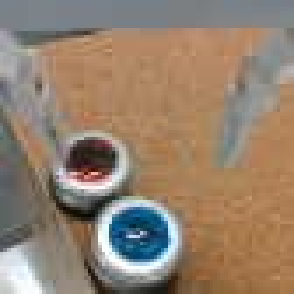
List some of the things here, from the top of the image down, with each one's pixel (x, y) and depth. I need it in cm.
- silver jar with red top: [99, 166], 28.9 cm
- silver jar with blue top: [134, 246], 24.7 cm
- beige cardboard panel: [57, 253], 41.2 cm

